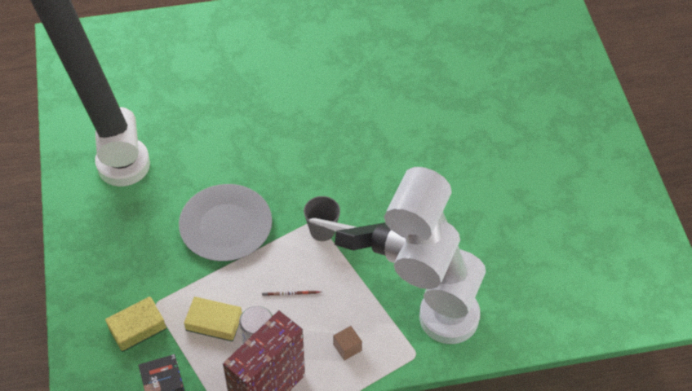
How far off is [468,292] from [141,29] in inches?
44.48

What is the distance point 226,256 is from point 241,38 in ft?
2.095

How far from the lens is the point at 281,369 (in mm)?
2086

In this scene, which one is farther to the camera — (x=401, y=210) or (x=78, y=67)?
(x=78, y=67)

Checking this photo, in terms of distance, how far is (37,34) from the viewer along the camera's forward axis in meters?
2.739

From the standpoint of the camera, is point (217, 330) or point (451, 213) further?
point (451, 213)

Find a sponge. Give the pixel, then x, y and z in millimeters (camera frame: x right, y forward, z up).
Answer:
(213,318), at (-266, 2246, -248)

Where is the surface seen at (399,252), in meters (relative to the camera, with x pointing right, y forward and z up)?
(0.098, 2.048, -0.104)

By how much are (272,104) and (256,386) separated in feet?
2.648

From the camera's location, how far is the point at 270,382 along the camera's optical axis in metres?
2.077

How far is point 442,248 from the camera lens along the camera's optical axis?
2.016m

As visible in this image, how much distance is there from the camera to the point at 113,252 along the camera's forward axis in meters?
2.375

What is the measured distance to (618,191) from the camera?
8.125 ft

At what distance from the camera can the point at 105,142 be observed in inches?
93.09

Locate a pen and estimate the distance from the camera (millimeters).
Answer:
(290, 292), 2310 millimeters

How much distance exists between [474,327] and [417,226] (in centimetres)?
35.7

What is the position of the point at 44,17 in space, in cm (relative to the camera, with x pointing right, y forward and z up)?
(-55.6, 206.5, 32.9)

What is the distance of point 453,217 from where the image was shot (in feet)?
7.986
